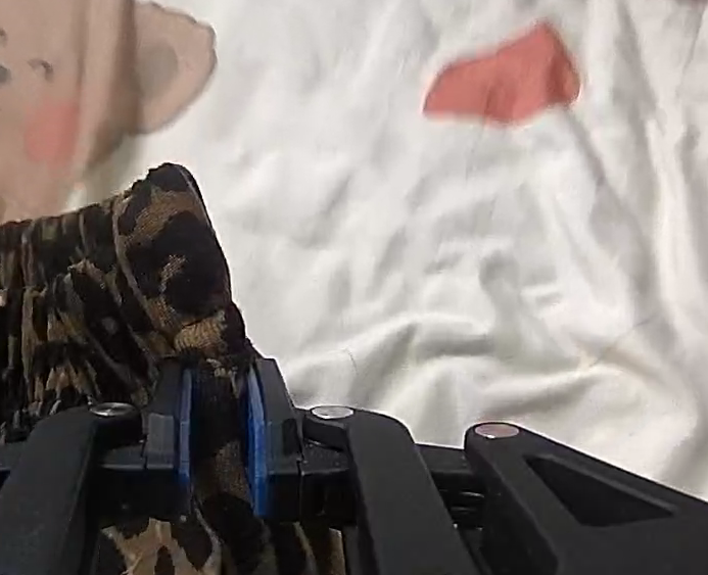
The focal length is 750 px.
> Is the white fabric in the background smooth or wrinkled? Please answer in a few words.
It is wrinkled.
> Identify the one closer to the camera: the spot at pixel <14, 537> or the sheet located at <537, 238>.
the spot at pixel <14, 537>
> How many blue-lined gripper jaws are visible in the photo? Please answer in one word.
Two
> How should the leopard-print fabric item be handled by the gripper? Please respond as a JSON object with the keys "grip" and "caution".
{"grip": "Pinch a gathered fold of the fabric between the two jaws with gentle, steady pressure.", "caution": "Lift slowly and avoid catching the white fabric underneath or overstretching the material."}
